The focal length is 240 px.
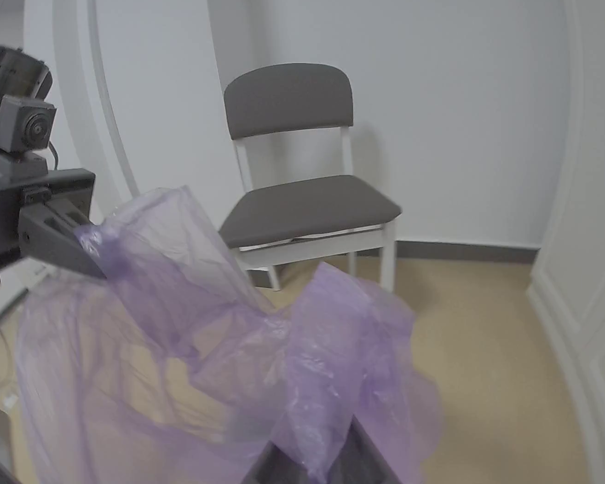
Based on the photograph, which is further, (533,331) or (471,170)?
(471,170)

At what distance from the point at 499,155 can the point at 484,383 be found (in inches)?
31.69

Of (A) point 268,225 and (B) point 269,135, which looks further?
(B) point 269,135

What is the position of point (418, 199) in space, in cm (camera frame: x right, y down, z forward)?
(47.6, -18.3, 91.8)

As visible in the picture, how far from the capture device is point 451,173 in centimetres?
82.2

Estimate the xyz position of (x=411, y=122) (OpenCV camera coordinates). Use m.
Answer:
(0.392, -0.454, 0.794)

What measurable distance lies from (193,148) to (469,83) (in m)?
1.018

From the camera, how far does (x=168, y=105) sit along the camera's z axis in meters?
0.775

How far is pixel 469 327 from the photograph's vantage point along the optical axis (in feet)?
2.094

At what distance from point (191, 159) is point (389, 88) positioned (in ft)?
2.529

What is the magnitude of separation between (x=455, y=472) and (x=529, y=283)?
2.750 ft

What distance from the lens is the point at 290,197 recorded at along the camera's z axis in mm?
613

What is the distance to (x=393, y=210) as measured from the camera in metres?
0.459

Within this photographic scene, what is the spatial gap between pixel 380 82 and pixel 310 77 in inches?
11.30

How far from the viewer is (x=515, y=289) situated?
2.393 feet

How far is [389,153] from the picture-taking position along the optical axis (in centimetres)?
87.5

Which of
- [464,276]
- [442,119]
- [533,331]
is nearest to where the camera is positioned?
[533,331]

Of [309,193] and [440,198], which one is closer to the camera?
[309,193]

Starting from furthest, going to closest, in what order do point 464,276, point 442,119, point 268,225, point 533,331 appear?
point 464,276
point 442,119
point 533,331
point 268,225

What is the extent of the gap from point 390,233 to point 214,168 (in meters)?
0.665

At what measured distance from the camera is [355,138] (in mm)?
890

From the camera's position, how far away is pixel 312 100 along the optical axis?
2.227ft

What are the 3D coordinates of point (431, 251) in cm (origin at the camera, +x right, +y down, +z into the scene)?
(58.3, 3.1, 98.8)
